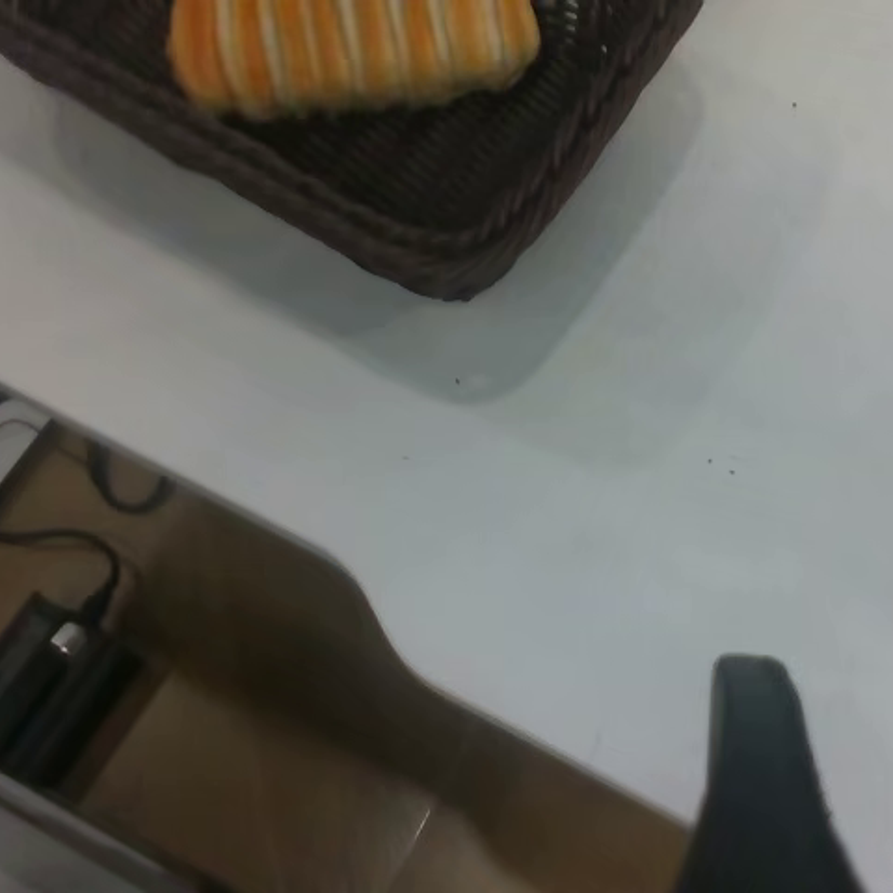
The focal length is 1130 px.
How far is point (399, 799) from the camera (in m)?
1.33
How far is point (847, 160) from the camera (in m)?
0.51
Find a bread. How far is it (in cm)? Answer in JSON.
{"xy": [350, 49], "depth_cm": 45.2}
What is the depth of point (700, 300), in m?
0.48
